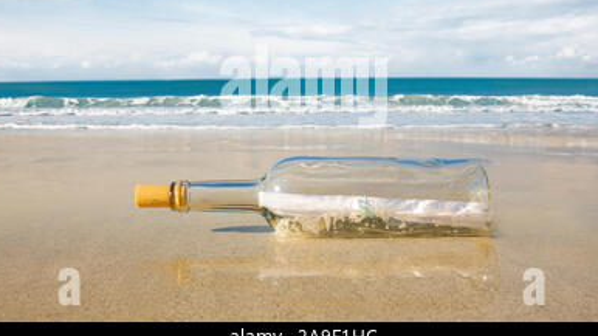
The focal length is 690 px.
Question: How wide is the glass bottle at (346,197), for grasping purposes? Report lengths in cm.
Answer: 7.0 cm

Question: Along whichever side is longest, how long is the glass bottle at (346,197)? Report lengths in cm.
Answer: 32.0 cm

